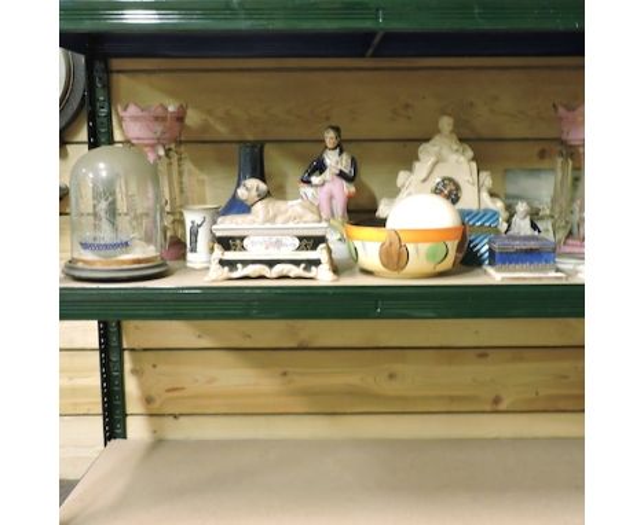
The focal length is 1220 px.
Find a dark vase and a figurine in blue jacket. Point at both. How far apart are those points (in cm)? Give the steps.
Dark vase: pixel (244, 173), depth ≈ 240.0 cm
Figurine in blue jacket: pixel (332, 176), depth ≈ 241.4 cm
Gap across the image ≈ 17.3 cm
Depth gap = 241.4 - 240.0 = 1.4 cm
Straight-line distance = √(gap across the image² + depth gap²) = √(17.3² + 1.4²) = 17.4 cm
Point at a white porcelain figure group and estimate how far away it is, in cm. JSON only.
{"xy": [446, 175], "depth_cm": 243.7}
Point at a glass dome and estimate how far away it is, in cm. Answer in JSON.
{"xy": [116, 216], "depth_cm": 234.6}
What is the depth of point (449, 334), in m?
2.680
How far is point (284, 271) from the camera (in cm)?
222.6
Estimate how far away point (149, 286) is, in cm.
217.3
